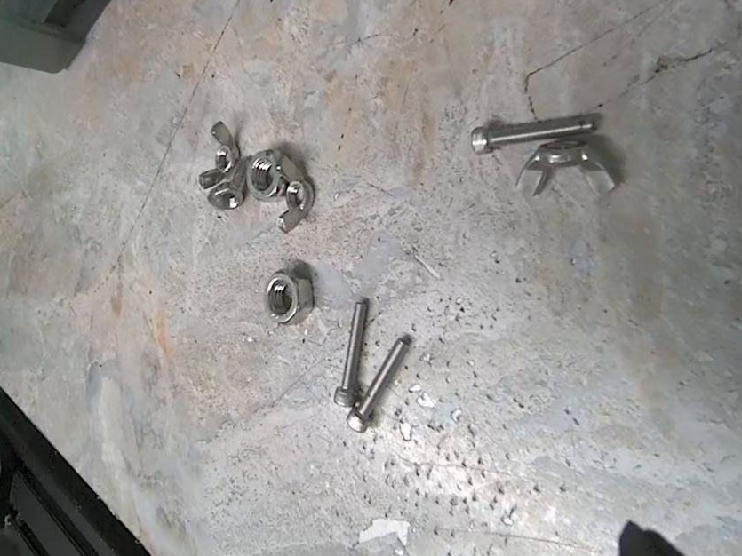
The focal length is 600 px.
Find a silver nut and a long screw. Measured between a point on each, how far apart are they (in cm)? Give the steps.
Silver nut: pixel (286, 289), depth ≈ 24.4 cm
Long screw: pixel (399, 348), depth ≈ 20.8 cm
Difference in the image plane ≈ 4.3 cm
Depth difference = 24.4 − 20.8 = 3.6 cm
Straight-line distance = √(difference in the image plane² + depth difference²) = √(4.3² + 3.6²) = 5.6 cm
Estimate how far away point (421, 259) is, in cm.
20.9
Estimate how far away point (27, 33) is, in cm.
34.0
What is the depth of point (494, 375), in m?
0.189
